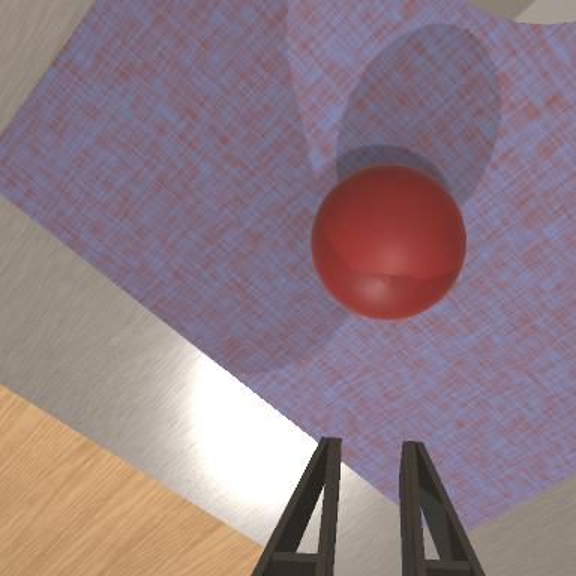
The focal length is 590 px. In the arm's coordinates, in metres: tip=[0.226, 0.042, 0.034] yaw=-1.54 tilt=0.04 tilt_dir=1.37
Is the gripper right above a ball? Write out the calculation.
Ball: pixel (389, 242)
Going straight down, the gripper lands at: (382, 283)
Offset right in the image ≈ 0.001 m
Offset up in the image ≈ 0.014 m
Image right, in the arm's axes = (cos(yaw), sin(yaw)) = (cos(-1.54), sin(-1.54)) = (0.031, -1.000)
Image up, in the arm's axes = (-sin(yaw), cos(yaw)) = (1.000, 0.031)
Move = offset right × image right + offset up × image up = 0.001 × (0.031, -1.000) + 0.014 × (1.000, 0.031) = (0.014, -0.001) m
Goal = tip + move = (0.226, 0.042) + (0.014, -0.001) = (0.240, 0.041) m
Distance to move = √(0.014² + (-0.001)²) = 0.014 m
Lined up (within 0.02 m)? 0.014 < 0.02, so yes
